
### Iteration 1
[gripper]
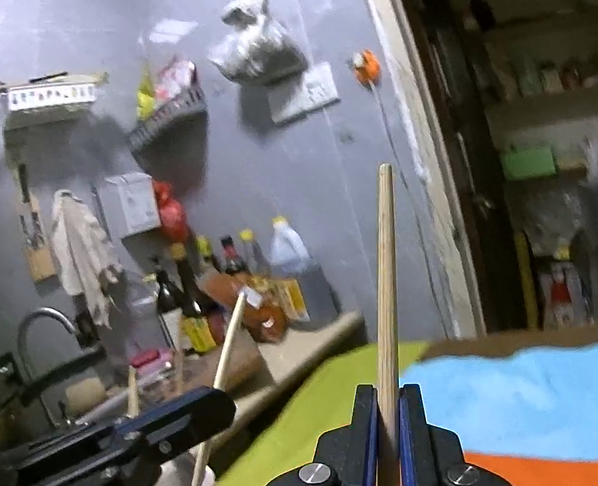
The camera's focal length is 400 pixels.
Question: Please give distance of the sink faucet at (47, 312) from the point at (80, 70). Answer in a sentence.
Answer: I'd say 716 millimeters.

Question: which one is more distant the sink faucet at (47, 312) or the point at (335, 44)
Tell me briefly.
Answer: Farther: the point at (335, 44)

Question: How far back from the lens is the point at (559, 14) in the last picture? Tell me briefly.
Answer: About 1388 millimeters from the camera.

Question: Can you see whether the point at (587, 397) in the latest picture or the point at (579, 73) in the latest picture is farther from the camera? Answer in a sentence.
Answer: It's the point at (579, 73) in the latest picture.


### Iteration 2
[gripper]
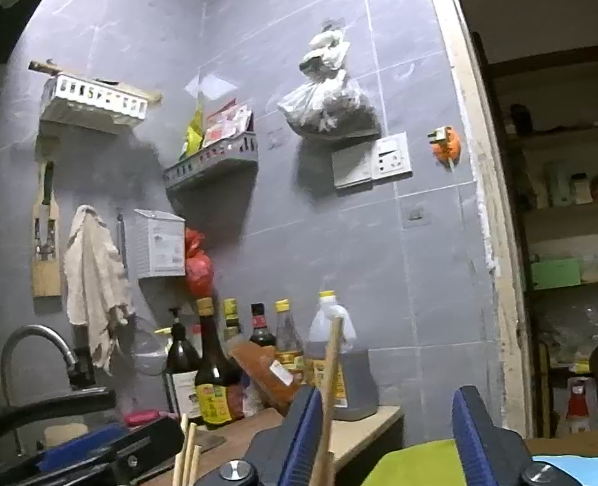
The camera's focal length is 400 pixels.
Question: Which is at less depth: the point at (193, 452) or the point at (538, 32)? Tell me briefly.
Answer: Looks like the point at (193, 452).

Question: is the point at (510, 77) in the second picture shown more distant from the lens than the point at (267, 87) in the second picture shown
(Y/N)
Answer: Y

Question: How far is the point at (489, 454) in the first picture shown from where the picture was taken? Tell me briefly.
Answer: 291 millimeters or so.

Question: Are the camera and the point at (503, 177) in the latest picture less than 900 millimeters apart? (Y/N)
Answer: Y

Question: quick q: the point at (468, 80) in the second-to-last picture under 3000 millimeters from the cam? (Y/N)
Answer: Y

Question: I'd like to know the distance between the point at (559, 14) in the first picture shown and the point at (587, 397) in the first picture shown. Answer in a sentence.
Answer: The distance is about 1926 millimeters.

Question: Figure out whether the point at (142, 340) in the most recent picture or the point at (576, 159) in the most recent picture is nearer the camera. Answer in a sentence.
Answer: The closer one is the point at (142, 340) in the most recent picture.

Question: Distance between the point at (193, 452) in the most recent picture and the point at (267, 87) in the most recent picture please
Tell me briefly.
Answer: Roughly 952 millimeters in a straight line.

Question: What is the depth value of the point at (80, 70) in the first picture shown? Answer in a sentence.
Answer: The point at (80, 70) in the first picture shown sits about 958 millimeters away.

